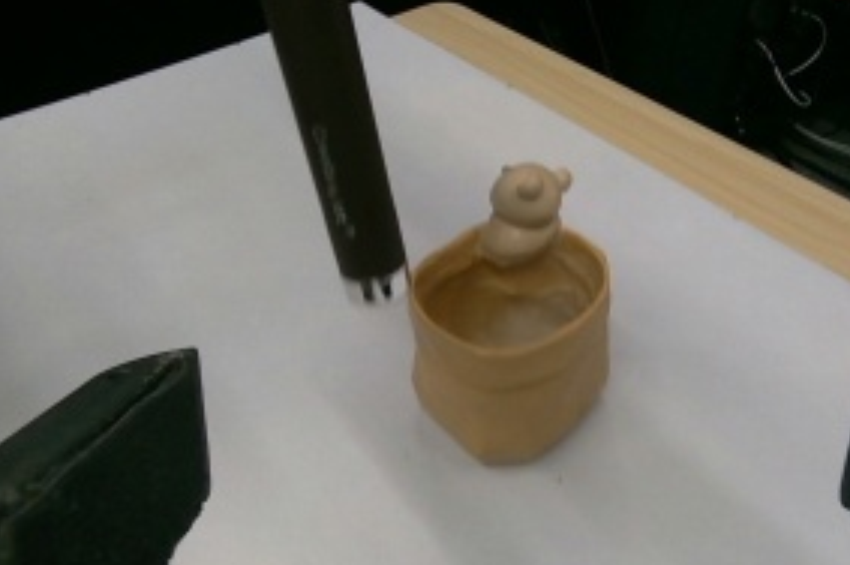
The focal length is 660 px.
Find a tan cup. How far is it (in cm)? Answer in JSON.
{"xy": [509, 374], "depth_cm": 22.7}
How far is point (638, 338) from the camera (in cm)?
32.3
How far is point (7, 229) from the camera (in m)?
0.390
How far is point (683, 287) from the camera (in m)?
0.346
